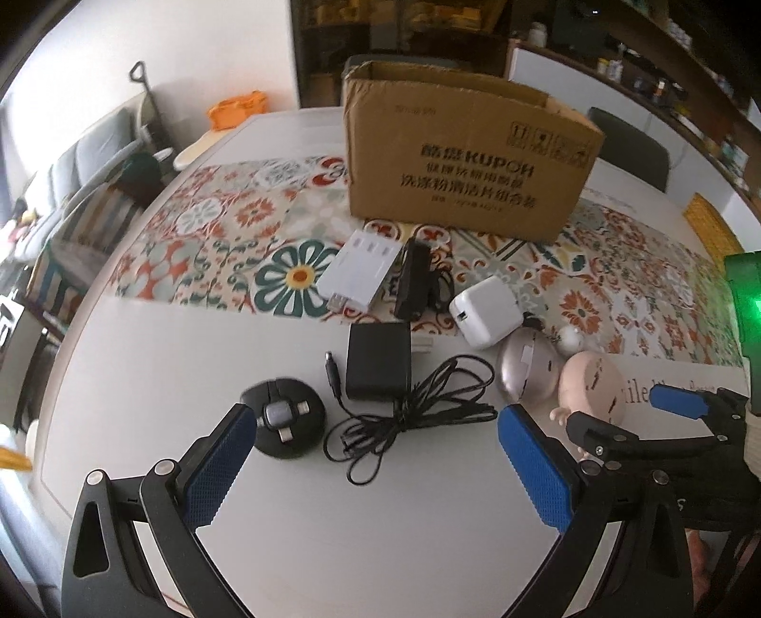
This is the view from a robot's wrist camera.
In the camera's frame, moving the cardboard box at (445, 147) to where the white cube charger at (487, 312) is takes 0.021 metres right, 0.140 metres down and 0.012 metres back.
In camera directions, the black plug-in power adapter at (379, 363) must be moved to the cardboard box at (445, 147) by 0.056 metres right, 0.173 metres up and 0.027 metres forward.
